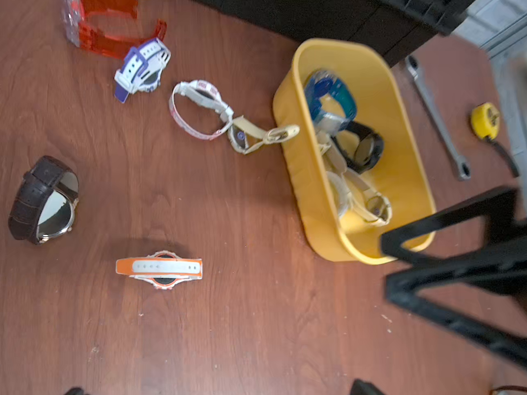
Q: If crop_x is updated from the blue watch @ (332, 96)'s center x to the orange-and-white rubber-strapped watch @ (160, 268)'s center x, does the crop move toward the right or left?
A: Left.
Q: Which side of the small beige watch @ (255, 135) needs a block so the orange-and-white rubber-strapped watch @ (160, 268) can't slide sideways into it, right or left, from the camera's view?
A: Left.
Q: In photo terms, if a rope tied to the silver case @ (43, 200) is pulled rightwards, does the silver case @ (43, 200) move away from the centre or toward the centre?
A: Toward the centre.
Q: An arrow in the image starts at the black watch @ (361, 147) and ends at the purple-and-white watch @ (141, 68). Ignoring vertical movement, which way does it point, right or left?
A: Left.
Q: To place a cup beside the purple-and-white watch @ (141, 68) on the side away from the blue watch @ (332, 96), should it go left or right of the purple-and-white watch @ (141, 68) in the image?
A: Left.
